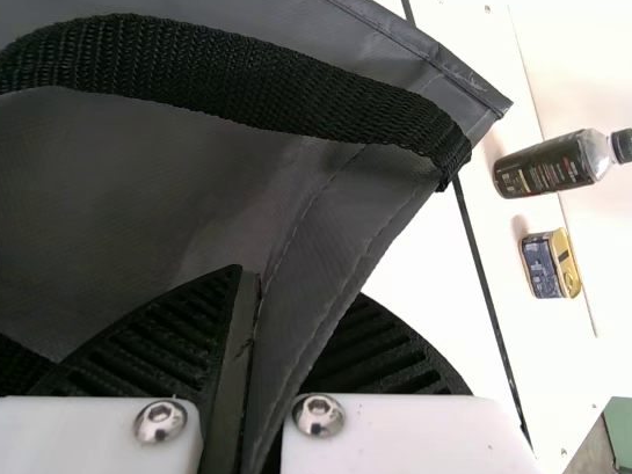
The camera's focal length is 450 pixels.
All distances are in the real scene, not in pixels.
How far is the spot at pixel (590, 300) located from the spot at pixel (576, 379)? Tell me briefly.

roughly 0.152 m

I'd like the distance from the camera to the spot at pixel (607, 210). Answer in a sentence.

That's 0.754 m.

Give me the range from the camera to the spot at pixel (480, 329). Answer in a sentence.

The depth is 0.577 m.

How far away does the spot at pixel (576, 379) sit from the point where this was shot? Answer in a sentence.

I'd estimate 0.730 m.

Guess how far the spot at pixel (528, 53) is from the lens. Tell me briefly.

About 0.774 m.

